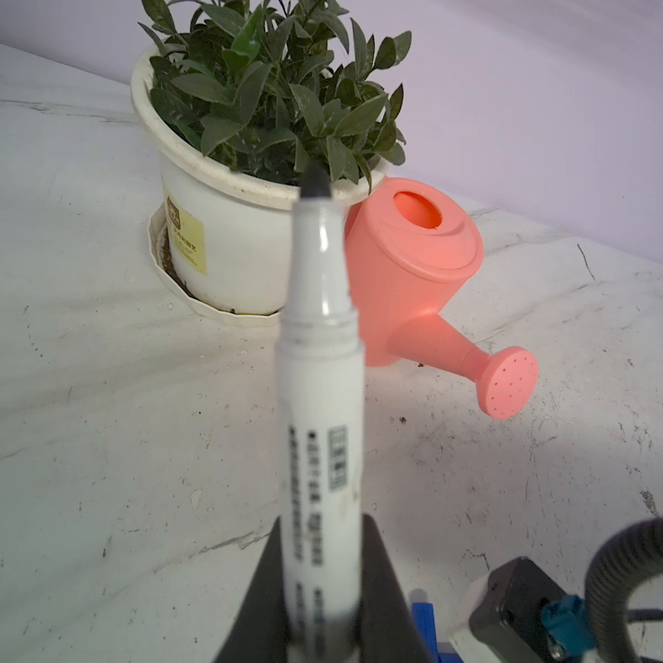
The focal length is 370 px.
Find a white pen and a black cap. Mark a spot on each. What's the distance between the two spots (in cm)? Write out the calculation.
White pen: at (320, 362), depth ~ 5.0 cm
Black cap: at (316, 178), depth ~ 5.1 cm
Difference across the image ~ 2.4 cm
Depth difference = 5.1 - 5.0 = 0.1 cm
Distance = sqrt(difference across the image**2 + depth difference**2) = sqrt(2.4**2 + 0.1**2) = 2.4 cm
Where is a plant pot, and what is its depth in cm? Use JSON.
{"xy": [227, 210], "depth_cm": 21.9}
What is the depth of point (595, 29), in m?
0.394
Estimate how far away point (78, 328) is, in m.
0.274
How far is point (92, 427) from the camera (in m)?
0.243
